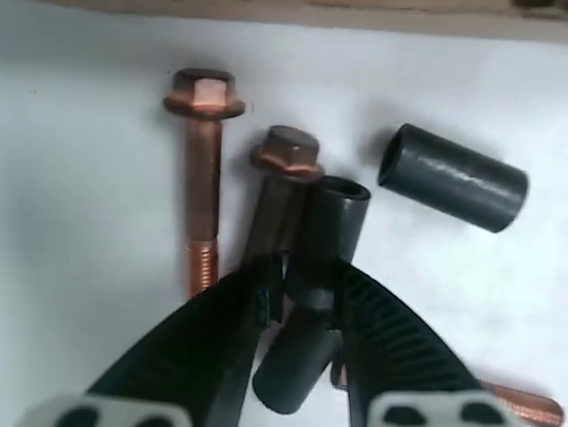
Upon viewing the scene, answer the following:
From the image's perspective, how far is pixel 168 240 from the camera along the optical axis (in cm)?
13.2

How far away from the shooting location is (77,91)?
120 mm

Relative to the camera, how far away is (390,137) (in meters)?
0.115

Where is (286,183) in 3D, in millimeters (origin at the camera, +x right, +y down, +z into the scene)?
(1, -8, 119)

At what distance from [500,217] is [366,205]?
32mm

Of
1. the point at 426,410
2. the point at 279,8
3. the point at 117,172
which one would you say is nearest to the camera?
the point at 426,410

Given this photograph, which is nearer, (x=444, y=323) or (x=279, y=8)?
(x=279, y=8)

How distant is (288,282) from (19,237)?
78 mm

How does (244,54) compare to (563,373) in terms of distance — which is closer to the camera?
(244,54)

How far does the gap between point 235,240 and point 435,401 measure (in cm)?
7.0

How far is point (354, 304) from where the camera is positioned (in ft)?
0.357

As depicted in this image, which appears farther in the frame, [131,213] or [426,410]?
[131,213]

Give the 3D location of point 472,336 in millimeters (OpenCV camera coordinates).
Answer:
(55, 36, 132)

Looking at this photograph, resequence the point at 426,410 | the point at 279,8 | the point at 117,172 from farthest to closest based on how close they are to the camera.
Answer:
the point at 117,172 → the point at 279,8 → the point at 426,410

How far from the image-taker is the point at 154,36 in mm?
113

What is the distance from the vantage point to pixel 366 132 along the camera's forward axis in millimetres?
115

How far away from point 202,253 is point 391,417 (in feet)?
0.235

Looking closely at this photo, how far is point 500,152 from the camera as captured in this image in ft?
0.370

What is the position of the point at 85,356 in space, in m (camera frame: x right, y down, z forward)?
(-0.062, 0.045, 0.150)

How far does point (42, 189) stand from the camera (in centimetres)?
13.1

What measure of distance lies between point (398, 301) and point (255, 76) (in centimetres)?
6.5

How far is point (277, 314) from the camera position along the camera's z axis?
0.410 ft

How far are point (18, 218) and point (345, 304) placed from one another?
3.73 inches
